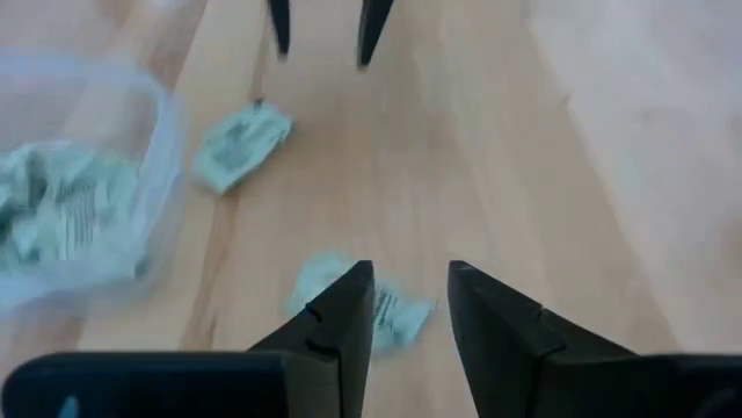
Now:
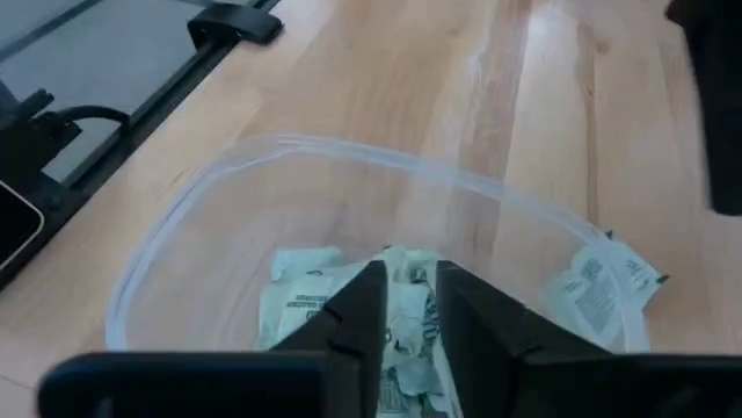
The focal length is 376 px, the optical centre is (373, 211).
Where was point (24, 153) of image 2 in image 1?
out of view
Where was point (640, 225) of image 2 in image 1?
[295, 93]
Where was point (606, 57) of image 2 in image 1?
out of view
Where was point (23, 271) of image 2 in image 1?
out of view
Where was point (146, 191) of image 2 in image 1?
out of view
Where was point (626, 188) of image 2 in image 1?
[290, 69]
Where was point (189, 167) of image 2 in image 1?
out of view
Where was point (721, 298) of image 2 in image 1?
[348, 130]
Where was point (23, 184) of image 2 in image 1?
out of view
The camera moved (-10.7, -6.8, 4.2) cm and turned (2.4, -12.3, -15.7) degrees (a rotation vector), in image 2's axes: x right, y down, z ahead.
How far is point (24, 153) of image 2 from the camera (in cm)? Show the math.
Match in image 1: out of view, so can't triangulate
Estimated depth ≈ 14.5 cm
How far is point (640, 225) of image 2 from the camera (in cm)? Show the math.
Match in image 1: (295, 93)
Lens distortion: small
Without the rotation = (295, 93) rotated by (-2.4, 12.3, 15.7) degrees = (408, 106)
Parallax in x = 408 - 640 = -232 px
Pixels from centre = 408 - 373 = 35 px
Depth = (focal length × move right - pixels from centre × move ahead) / parallax = (376 × (-10.7) - 35 × 4.2) / (-232) = (-4023.2 - 147) / (-232) = -4170.2 / (-232) = 18.0 cm
